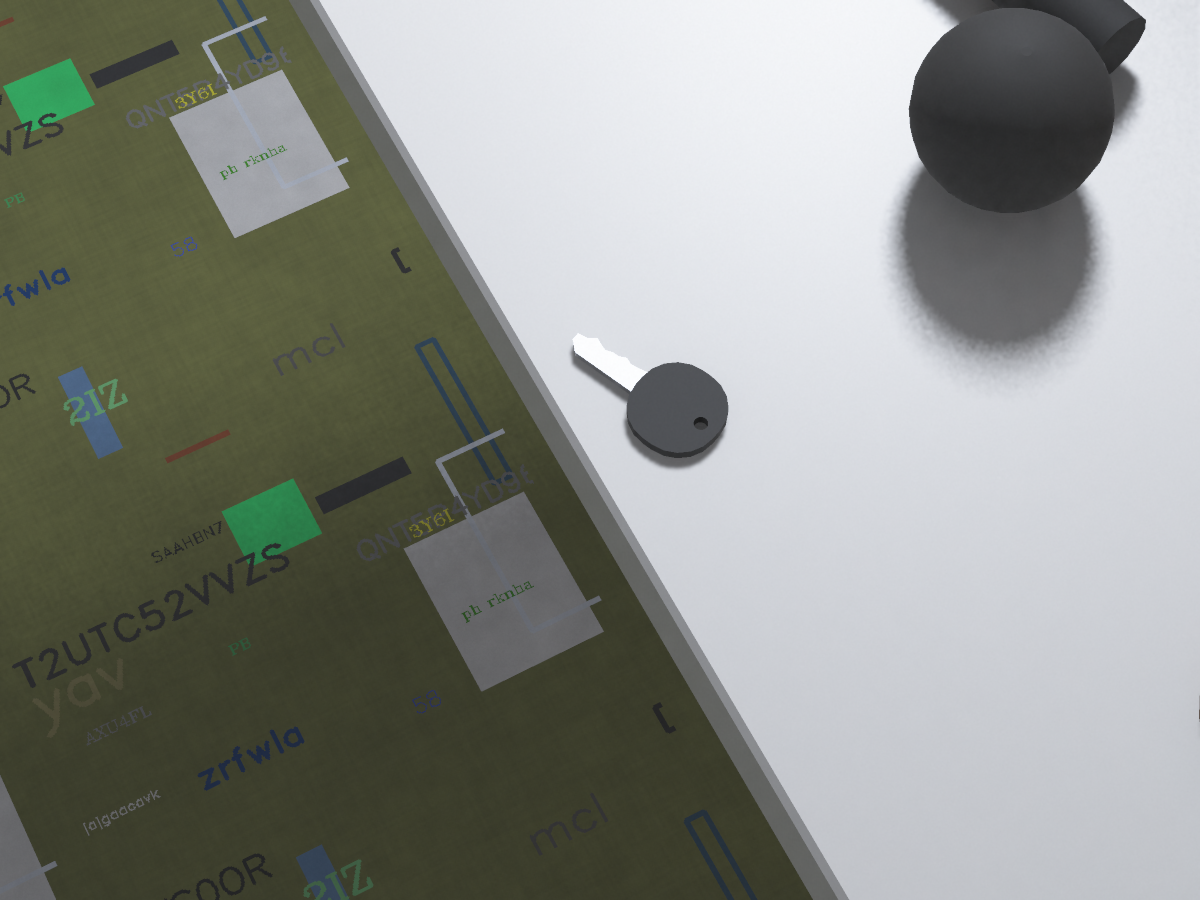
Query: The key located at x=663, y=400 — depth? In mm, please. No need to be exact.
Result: 708 mm.
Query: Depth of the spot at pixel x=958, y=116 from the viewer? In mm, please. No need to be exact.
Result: 699 mm.
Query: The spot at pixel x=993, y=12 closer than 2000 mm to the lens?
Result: Yes.
